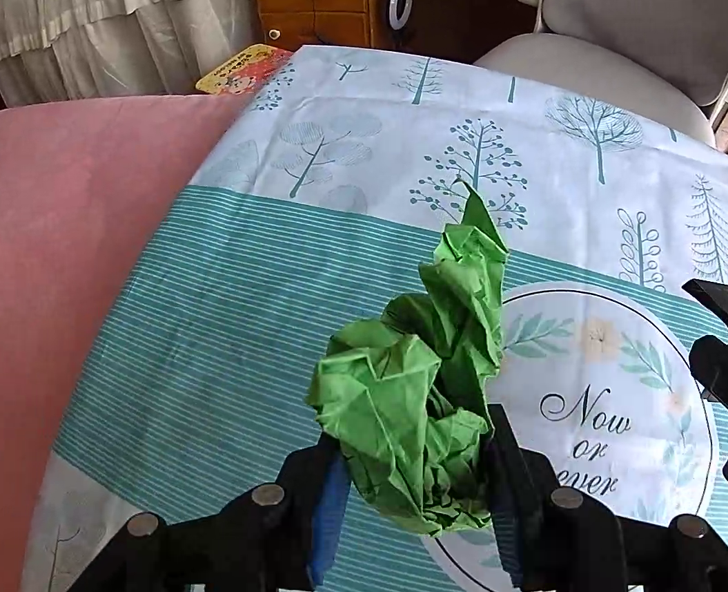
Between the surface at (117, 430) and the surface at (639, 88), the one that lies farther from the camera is the surface at (639, 88).
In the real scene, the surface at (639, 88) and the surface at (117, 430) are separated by 93.0 cm, point to point.
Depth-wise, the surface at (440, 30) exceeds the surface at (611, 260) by 78.0 cm.
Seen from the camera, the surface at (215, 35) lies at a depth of 103.0 cm.
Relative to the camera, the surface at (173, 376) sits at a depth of 24.4 cm.
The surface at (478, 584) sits 17.7 cm from the camera.
